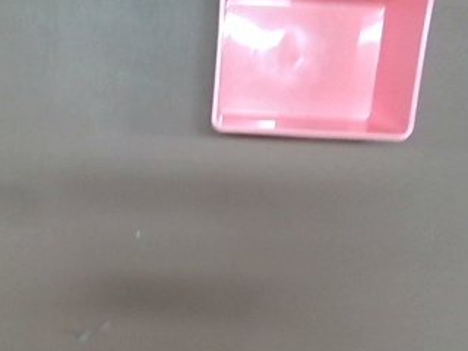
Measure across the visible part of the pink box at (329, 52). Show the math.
Actual size ≈ 15.4 cm
Edges: (217, 47), (423, 58)
Apparent size = √((423 - 217)² + (58 - 47)²) = 206 px
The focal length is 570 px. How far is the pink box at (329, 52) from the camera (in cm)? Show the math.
Distance from the camera = focal length · actual size / apparent size = 570 · 15.4 / 206 = 42.6 cm
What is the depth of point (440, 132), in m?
0.473
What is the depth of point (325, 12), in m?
0.446
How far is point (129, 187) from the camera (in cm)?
49.1
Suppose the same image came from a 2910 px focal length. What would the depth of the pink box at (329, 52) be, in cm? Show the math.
Distance from the camera = focal length · actual size / apparent size = 2910 · 15.4 / 206 = 217.5 cm
